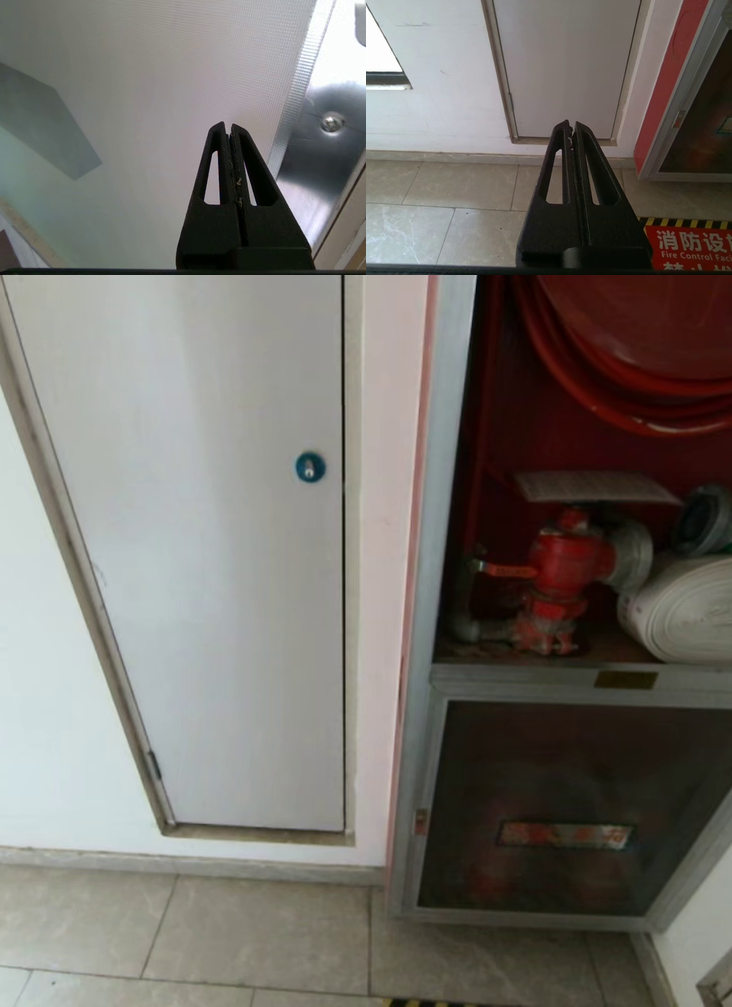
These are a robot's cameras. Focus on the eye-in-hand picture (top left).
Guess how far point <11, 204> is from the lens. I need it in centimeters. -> Maybe 60.1 centimeters.
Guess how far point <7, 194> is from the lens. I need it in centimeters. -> Maybe 58.4 centimeters.
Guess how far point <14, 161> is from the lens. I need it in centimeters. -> Maybe 48.5 centimeters.
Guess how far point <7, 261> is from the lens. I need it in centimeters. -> Maybe 70.1 centimeters.
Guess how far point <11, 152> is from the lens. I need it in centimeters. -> Maybe 47.6 centimeters.
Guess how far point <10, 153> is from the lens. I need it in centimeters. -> Maybe 48.1 centimeters.
